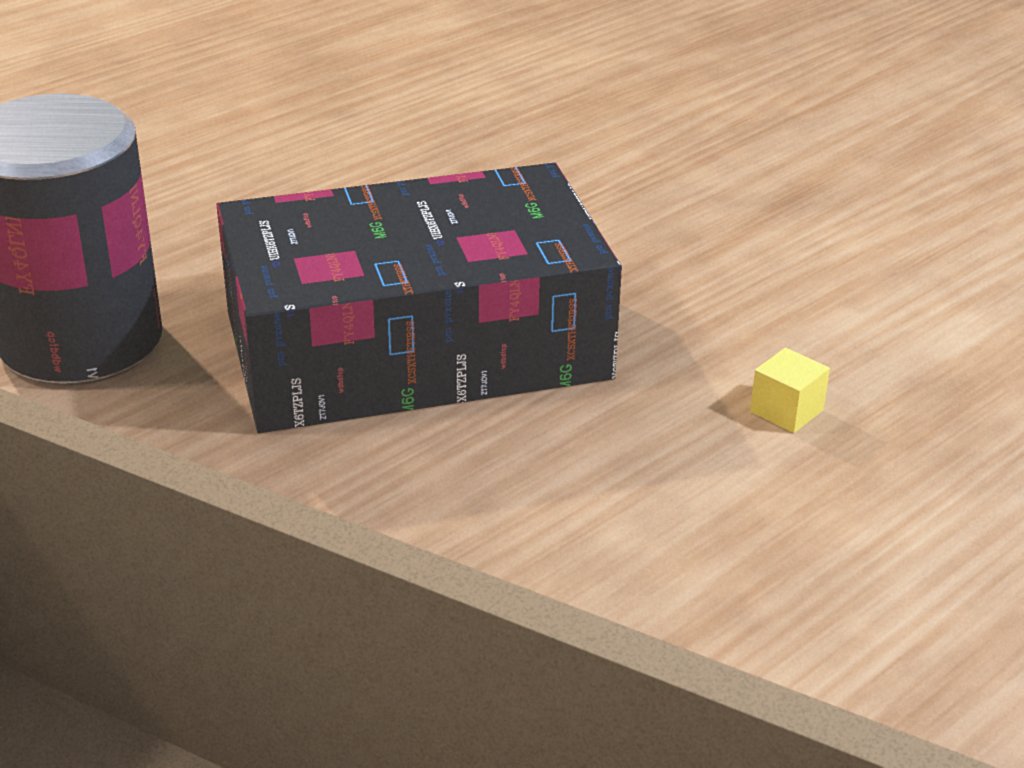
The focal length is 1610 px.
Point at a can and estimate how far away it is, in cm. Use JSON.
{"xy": [73, 242], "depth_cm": 67.3}
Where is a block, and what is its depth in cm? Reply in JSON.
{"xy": [789, 390], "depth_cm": 68.5}
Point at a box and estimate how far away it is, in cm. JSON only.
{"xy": [417, 294], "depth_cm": 67.0}
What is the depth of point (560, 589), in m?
0.61
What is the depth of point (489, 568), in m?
0.62
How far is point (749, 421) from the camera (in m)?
0.70
